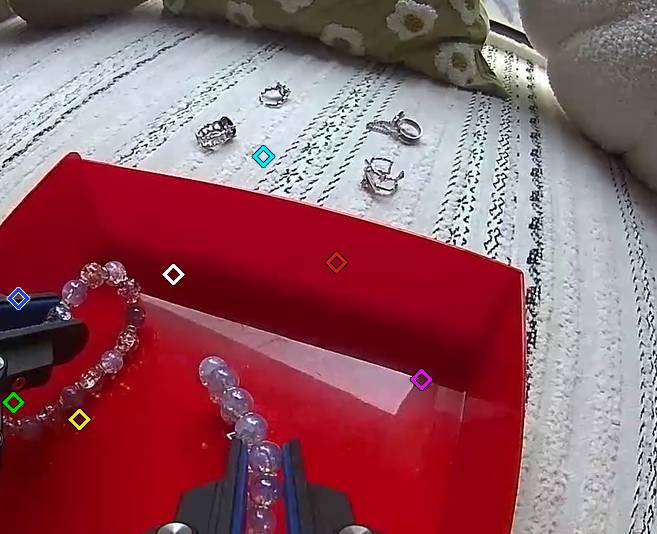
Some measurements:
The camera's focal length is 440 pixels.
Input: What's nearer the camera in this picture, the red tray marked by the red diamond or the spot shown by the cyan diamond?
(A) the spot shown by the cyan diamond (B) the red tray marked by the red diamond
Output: B
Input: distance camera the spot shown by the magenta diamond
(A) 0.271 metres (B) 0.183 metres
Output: B
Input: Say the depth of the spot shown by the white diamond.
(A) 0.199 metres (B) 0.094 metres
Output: A
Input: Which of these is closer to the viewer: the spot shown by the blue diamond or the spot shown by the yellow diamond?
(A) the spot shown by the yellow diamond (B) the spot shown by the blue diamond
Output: B
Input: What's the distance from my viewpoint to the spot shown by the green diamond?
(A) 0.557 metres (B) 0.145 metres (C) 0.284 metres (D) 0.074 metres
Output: B
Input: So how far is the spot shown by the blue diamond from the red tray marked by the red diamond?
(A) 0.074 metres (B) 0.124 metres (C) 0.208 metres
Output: B
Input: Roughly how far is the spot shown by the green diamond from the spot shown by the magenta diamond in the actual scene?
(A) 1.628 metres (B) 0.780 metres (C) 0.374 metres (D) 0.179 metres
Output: D
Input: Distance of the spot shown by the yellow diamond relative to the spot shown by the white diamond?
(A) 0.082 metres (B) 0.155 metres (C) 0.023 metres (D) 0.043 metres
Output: A
